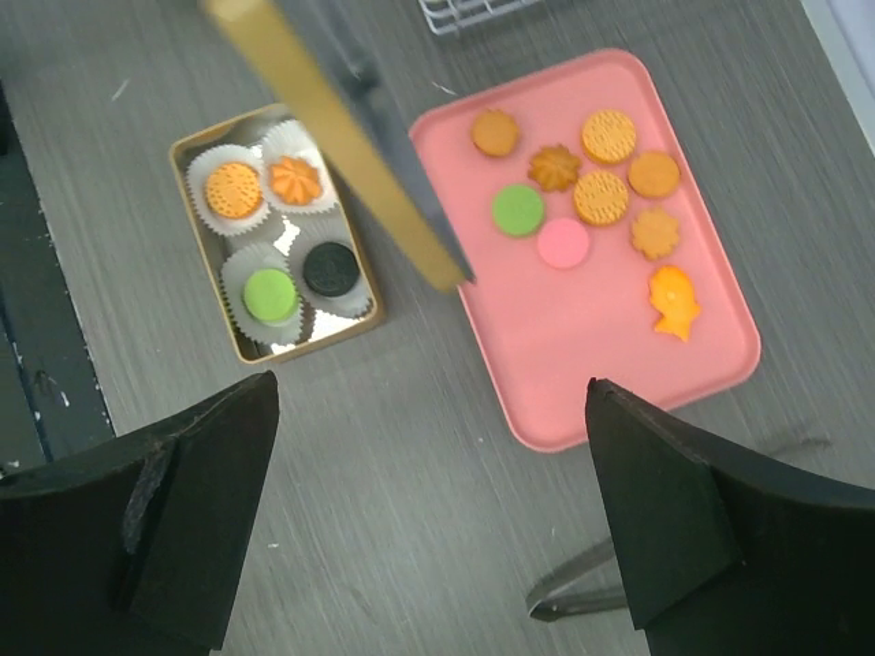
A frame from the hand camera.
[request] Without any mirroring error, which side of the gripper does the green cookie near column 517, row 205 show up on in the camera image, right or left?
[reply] right
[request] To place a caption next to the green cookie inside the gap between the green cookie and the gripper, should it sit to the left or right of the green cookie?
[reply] left
